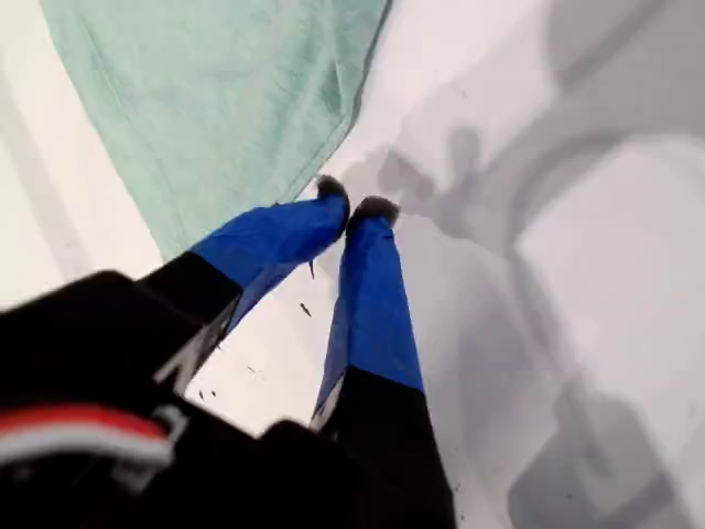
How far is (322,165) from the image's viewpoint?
201 mm

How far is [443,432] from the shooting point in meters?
0.21
